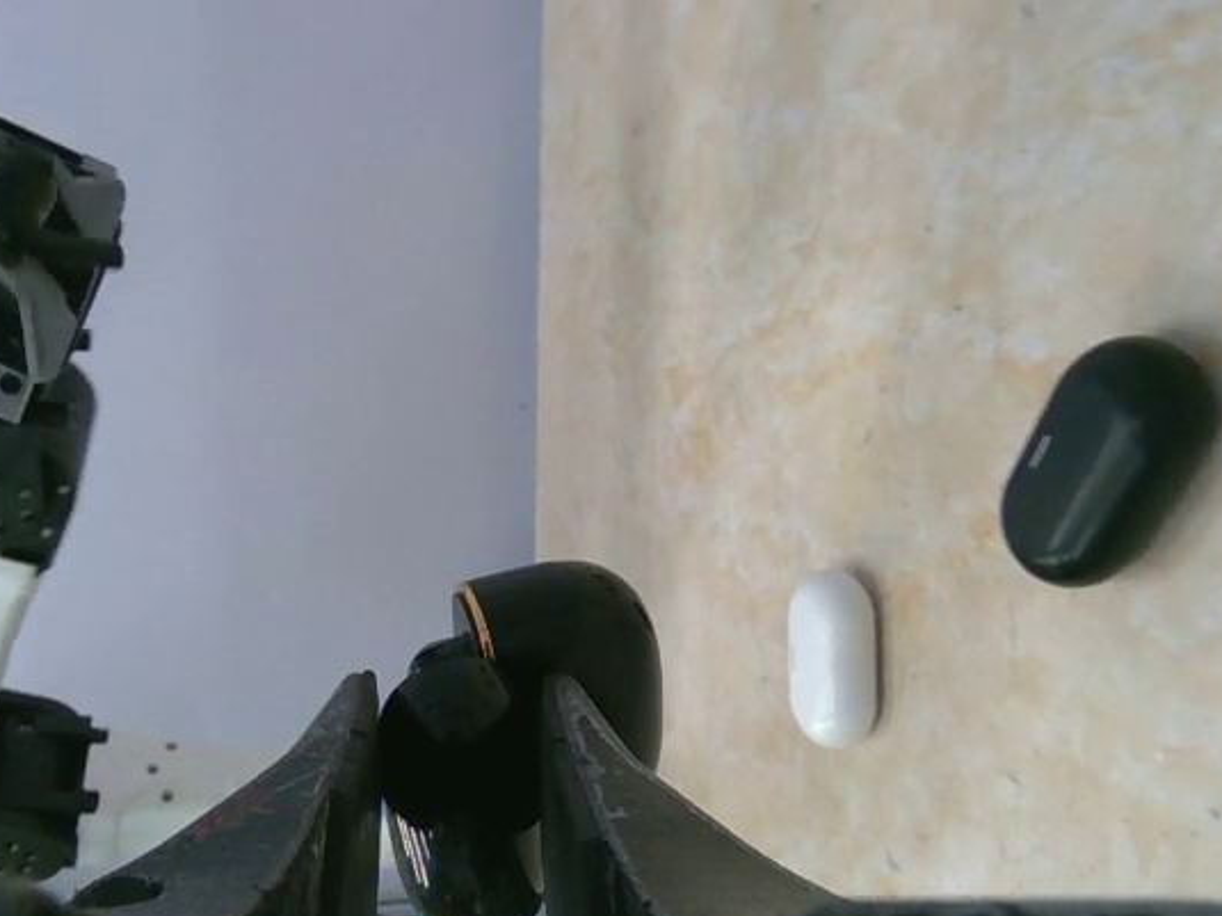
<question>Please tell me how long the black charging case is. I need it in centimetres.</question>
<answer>6.3 centimetres.</answer>
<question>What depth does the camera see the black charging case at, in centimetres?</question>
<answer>22.7 centimetres.</answer>
